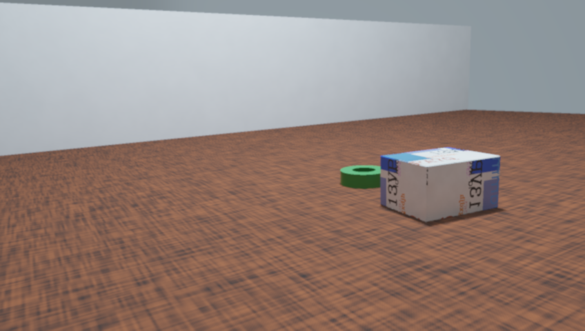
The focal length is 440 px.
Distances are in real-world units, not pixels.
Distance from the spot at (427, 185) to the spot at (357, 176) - 15.6 centimetres
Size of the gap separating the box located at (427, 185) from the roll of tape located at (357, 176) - 6.7 centimetres
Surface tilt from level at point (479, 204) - 90°
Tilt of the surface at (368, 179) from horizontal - 90°
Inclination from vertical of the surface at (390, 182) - 0°
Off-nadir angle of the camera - 79°
